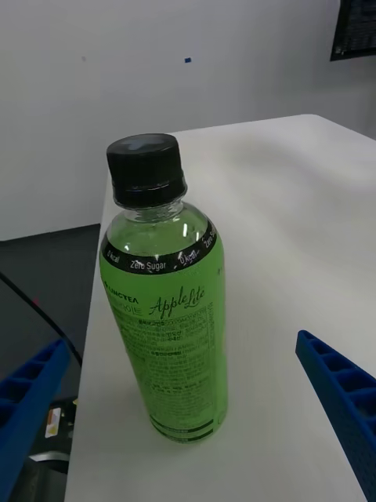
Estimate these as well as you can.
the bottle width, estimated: 0.058 m
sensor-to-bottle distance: 0.132 m
